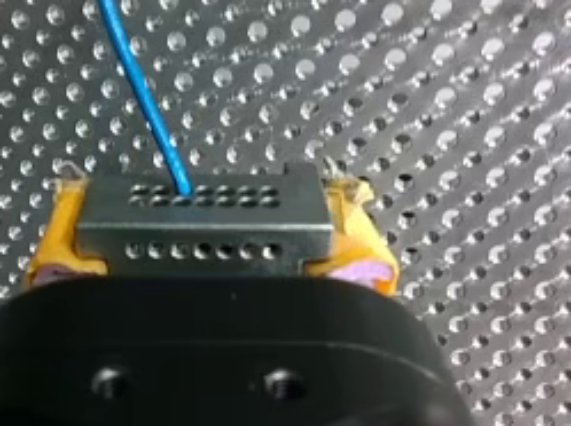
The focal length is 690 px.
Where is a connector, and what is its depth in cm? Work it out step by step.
Position in the image: (200, 221)
Edge pixels: (72, 232), (328, 219)
Apparent size = sqrt((328 - 72)^2 + (232 - 219)^2) = 256 px
Real size ≈ 4.1 cm
Distance from the camera = focal length * real size / apparent size = 690 * 4.1 / 256 = 11.1 cm
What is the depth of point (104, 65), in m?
0.348
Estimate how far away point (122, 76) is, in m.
0.348
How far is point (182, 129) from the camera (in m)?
0.349
